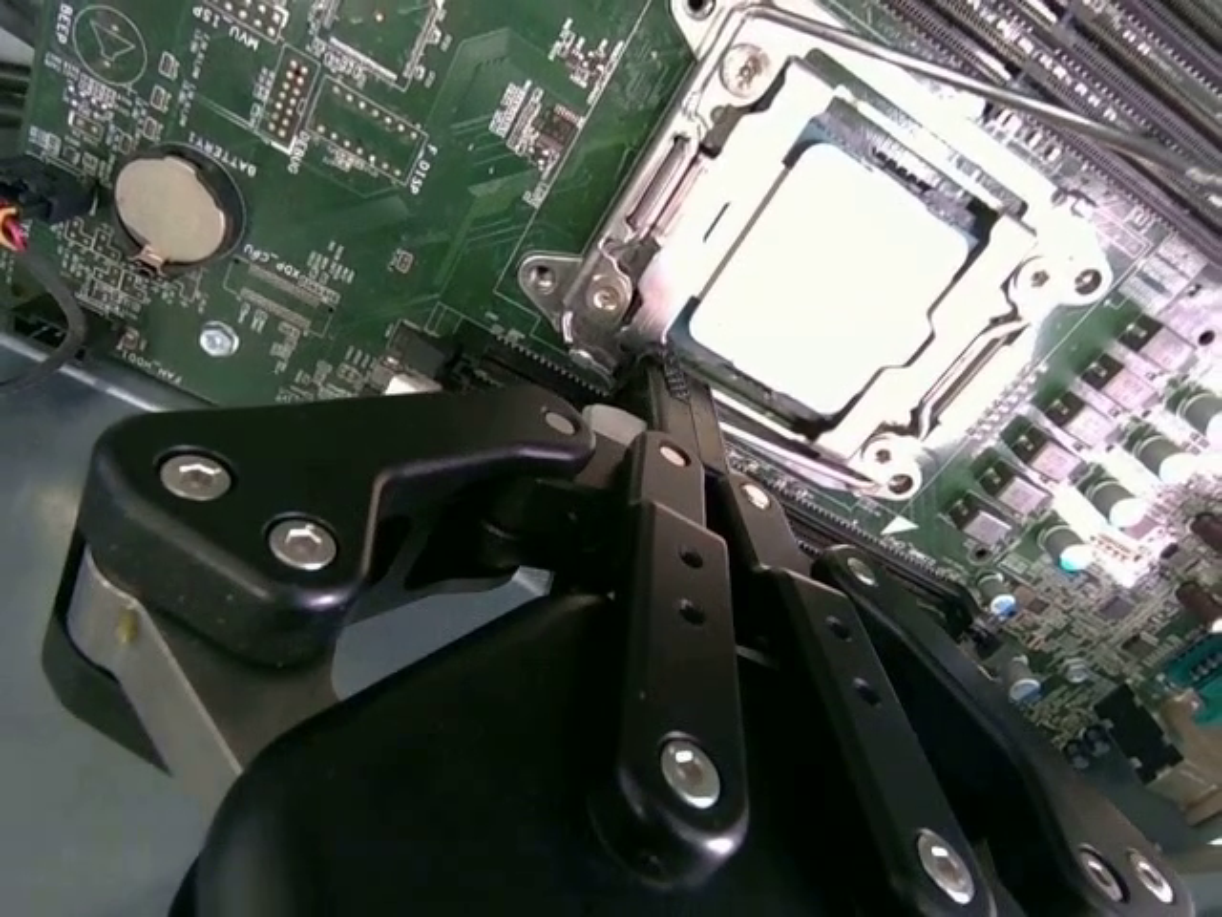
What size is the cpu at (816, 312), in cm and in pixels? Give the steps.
True size ≈ 4.4 cm
Edge pixels: (768, 386), (900, 187)
Size in pixels = √((900 − 768)² + (386 − 187)²) = 239 px
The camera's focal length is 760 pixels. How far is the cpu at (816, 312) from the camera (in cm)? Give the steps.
Distance from the camera = focal length × true size ÷ size in pixels = 760 × 4.4 ÷ 239 = 14.0 cm
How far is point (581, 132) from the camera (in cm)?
13.9
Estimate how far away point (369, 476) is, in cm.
8.6
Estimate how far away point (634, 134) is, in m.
0.14
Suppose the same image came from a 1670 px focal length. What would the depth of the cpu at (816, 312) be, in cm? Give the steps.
Distance from the camera = focal length × true size ÷ size in pixels = 1670 × 4.4 ÷ 239 = 30.7 cm
